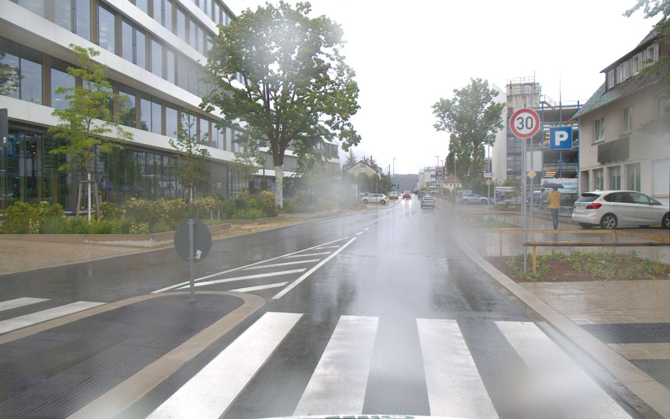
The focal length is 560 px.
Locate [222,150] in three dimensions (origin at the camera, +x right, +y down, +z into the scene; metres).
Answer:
(-13.55, -6.05, 64.43)

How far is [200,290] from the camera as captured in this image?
8490 mm

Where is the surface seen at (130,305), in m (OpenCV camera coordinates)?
(-2.73, 1.23, 7.33)

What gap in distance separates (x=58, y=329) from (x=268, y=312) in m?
2.39

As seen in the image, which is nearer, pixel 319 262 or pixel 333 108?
pixel 319 262

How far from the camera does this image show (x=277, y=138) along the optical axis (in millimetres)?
38544

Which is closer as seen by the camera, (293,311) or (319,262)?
(293,311)

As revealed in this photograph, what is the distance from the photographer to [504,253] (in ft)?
47.0

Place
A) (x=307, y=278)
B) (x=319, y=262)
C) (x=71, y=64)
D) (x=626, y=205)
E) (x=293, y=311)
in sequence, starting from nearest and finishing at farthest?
(x=293, y=311)
(x=307, y=278)
(x=319, y=262)
(x=71, y=64)
(x=626, y=205)

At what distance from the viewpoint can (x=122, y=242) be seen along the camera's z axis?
16064 millimetres

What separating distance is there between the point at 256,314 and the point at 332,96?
99.8 ft

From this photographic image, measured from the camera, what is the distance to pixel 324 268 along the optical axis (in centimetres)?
1164

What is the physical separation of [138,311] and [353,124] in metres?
34.6

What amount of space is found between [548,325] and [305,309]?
3087 millimetres

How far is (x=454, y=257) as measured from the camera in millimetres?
11881

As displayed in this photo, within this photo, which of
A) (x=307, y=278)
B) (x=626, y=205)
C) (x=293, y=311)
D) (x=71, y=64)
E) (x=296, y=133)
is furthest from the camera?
(x=296, y=133)

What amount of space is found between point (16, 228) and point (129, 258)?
3816mm

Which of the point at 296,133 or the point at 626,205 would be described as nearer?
the point at 626,205

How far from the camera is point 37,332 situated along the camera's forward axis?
5.94m

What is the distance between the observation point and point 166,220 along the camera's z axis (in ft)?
66.6

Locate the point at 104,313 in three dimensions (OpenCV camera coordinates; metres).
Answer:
(-2.88, 1.24, 6.87)

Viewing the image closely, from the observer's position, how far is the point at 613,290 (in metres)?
8.96

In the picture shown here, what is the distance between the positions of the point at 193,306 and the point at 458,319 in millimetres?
3417
